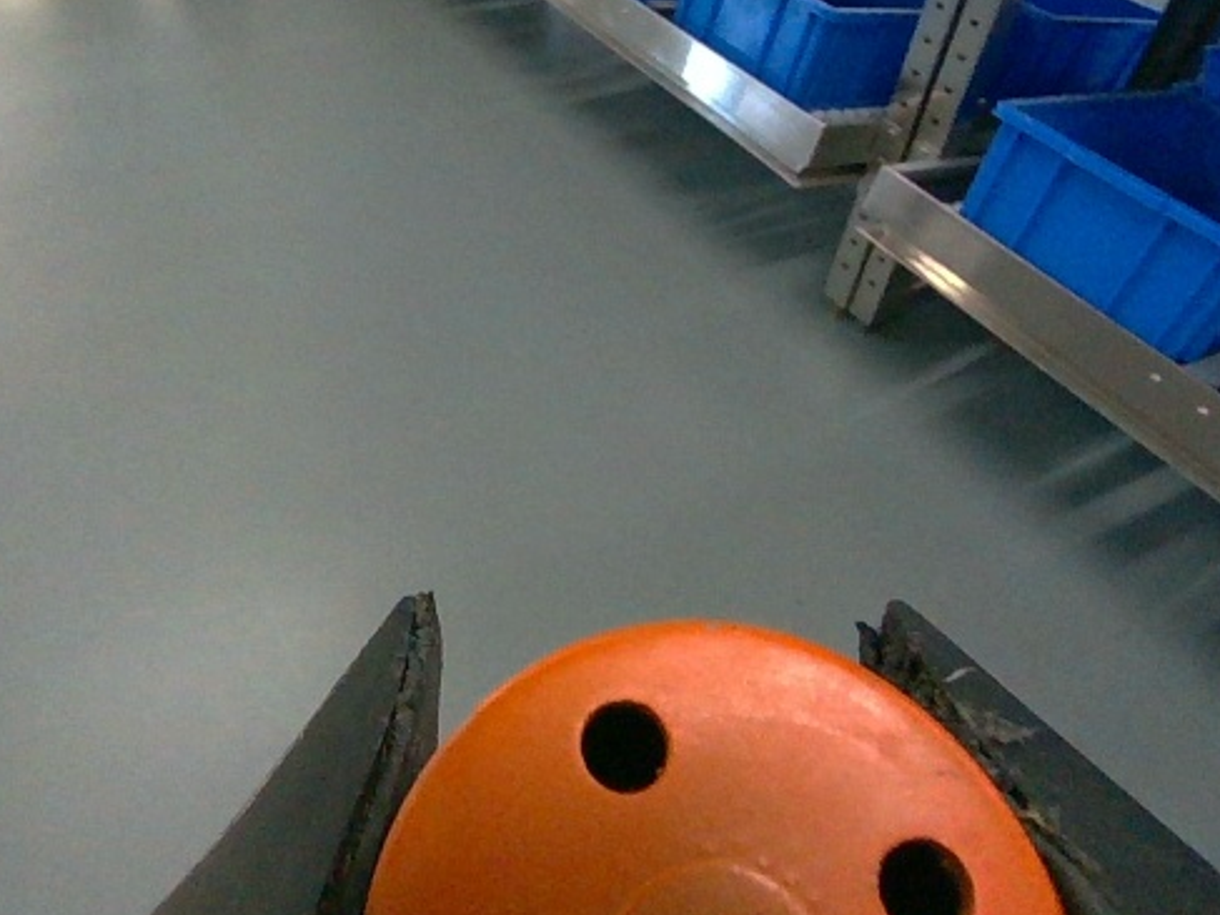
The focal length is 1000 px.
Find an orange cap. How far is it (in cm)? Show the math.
Pixel: (727, 808)
Edge pixels: (417, 783), (993, 783)
Apparent size = 993 - 417 = 576 px
Actual size ≈ 3.9 cm
Depth = focal length * actual size / apparent size = 1000 * 3.9 / 576 = 6.8 cm
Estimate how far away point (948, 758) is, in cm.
6.8
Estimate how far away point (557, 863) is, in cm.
6.3
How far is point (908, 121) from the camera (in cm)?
153.4
